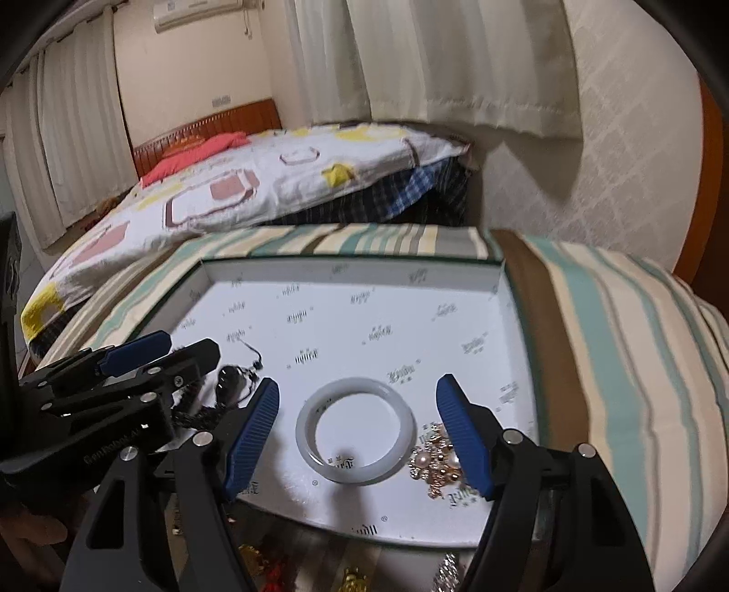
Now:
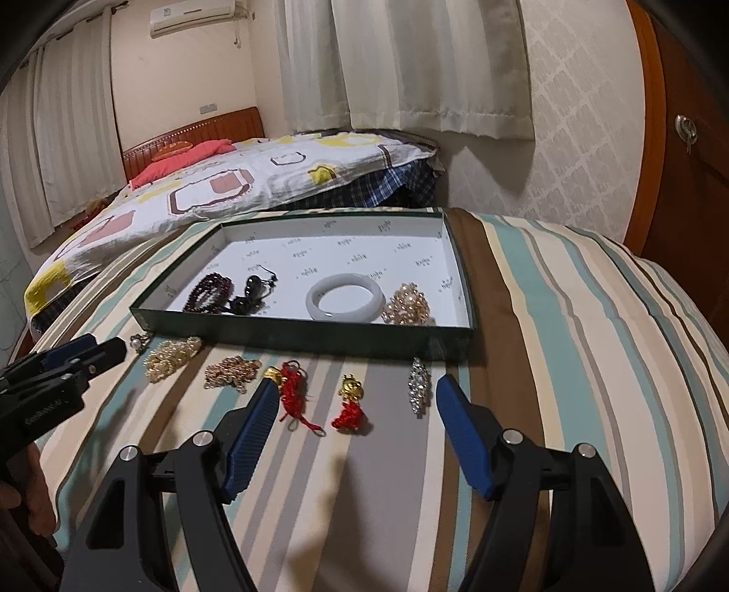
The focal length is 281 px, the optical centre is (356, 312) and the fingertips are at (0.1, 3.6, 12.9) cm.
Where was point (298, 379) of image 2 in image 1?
[283, 569]
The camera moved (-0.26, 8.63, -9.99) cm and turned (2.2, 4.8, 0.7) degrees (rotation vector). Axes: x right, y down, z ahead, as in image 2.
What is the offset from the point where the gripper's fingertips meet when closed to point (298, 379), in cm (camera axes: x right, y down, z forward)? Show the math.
In image 1: (283, 569)
Lens distortion: too large to triangulate
Depth ≈ 18.4 cm
Right of the camera ≈ -3.9 cm
Down from the camera ≈ 4.5 cm
From the fingertips = (right, down, depth) − fingertips = (-3.9, 4.5, 18.4) − (0.1, 3.6, 12.9) = (-4.0, 0.9, 5.5) cm
Between the fingers? no
